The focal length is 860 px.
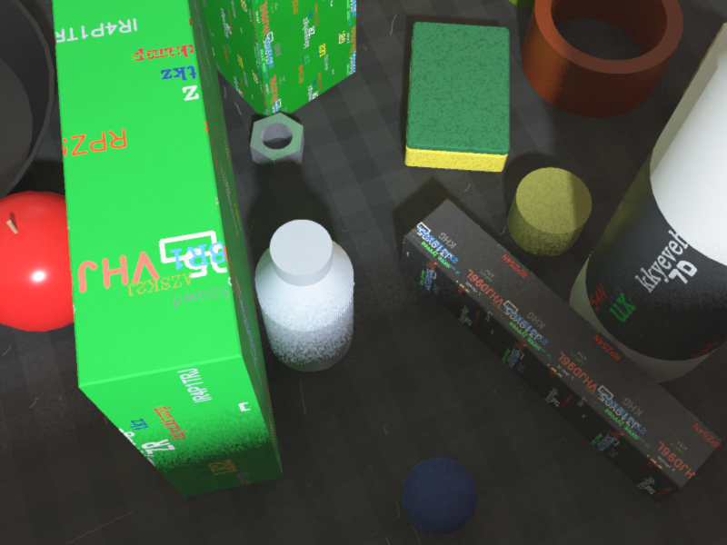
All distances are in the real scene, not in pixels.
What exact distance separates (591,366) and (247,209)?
234 millimetres

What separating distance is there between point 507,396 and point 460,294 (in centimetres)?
6.7

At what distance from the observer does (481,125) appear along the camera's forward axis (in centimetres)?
54.7

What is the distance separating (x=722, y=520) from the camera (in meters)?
0.473

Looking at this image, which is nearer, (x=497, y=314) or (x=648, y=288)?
(x=648, y=288)

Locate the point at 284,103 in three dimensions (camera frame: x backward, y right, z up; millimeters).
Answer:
(-566, -52, 112)

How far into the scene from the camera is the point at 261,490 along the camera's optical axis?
47.6cm

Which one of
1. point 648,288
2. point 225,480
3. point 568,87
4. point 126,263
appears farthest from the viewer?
point 568,87

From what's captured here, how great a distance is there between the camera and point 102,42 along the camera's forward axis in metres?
0.347

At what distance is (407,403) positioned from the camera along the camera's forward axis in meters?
0.498

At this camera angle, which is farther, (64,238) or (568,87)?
(568,87)

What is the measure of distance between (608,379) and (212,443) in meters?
0.215

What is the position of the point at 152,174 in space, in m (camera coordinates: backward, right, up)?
(-0.322, -0.079, 0.037)

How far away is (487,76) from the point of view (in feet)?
1.849

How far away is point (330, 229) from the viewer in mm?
545

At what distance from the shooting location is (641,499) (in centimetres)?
47.7

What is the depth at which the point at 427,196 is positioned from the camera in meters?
0.556

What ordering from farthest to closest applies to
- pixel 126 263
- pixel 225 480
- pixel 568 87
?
pixel 568 87
pixel 225 480
pixel 126 263

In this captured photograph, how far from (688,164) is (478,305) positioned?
164mm

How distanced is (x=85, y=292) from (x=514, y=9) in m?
0.431

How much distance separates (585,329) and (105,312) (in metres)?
0.277

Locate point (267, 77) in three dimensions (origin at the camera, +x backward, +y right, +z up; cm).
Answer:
(-53.1, -5.9, 12.1)

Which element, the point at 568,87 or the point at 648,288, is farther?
the point at 568,87
